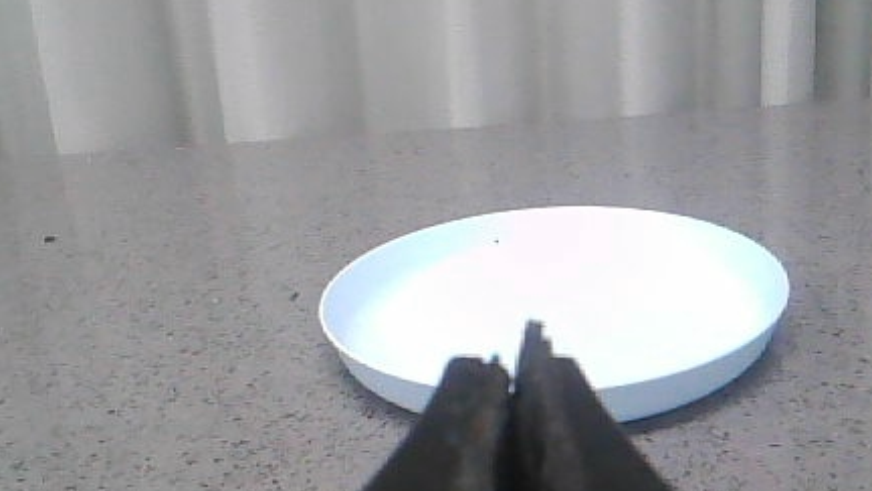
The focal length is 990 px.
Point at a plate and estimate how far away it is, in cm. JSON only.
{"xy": [665, 302], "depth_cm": 41.8}
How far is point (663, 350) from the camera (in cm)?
37.2
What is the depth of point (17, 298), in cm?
47.3
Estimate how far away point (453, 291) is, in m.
0.441
